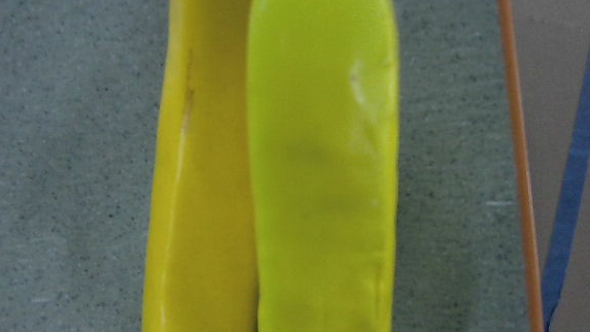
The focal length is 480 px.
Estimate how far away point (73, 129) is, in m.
0.16
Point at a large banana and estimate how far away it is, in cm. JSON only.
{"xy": [322, 40], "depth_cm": 12.7}
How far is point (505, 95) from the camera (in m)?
0.16
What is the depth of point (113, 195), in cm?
16.0
